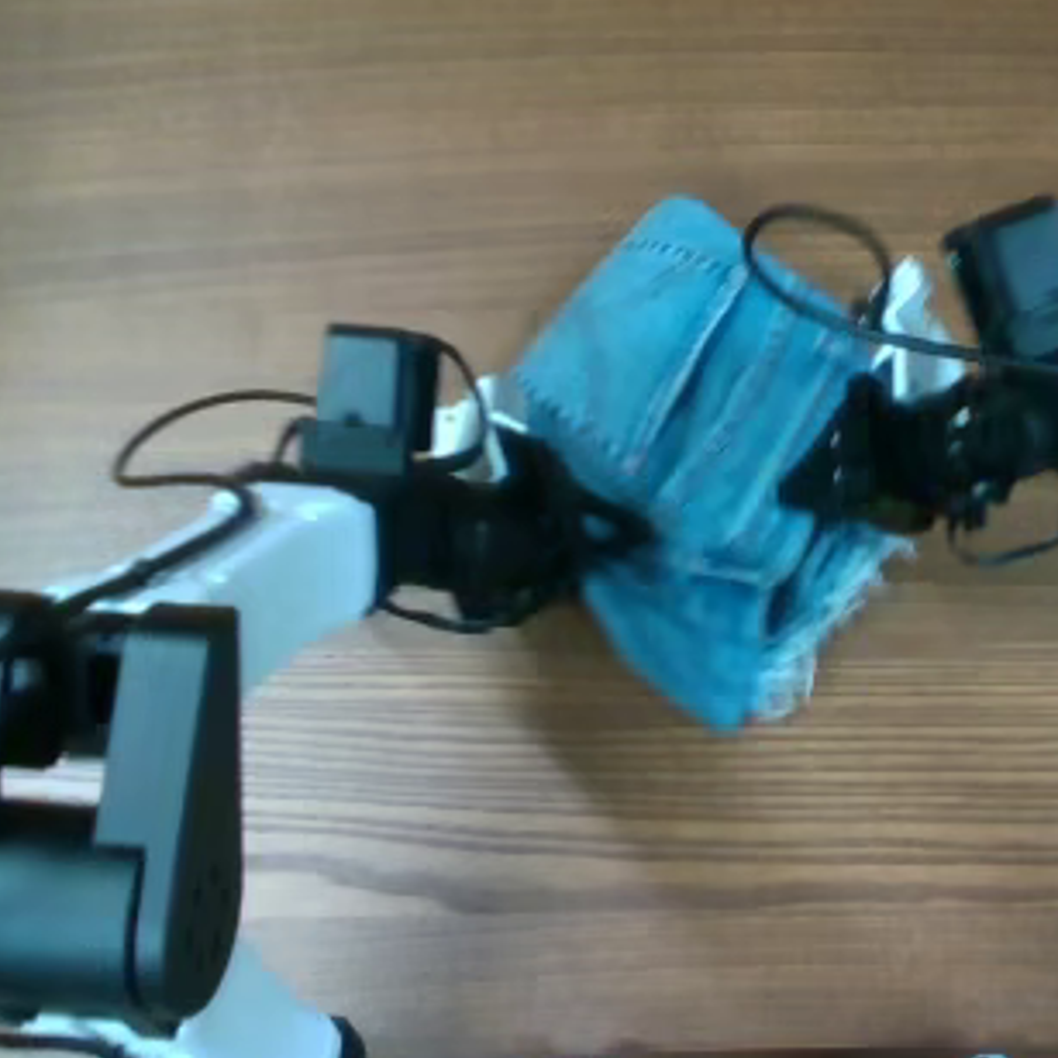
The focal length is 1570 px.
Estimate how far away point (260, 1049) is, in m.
0.611
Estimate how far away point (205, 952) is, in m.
0.483
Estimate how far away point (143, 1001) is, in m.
0.463
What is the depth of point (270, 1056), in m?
0.624
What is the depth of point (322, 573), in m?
0.635
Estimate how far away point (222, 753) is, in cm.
48.7
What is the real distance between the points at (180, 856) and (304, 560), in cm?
17.9
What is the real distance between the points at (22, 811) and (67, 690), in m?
0.040
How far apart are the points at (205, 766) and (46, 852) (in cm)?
5.2
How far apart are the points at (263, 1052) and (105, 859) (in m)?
0.181
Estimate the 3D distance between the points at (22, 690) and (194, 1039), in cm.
13.2
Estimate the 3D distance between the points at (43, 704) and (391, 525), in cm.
22.6
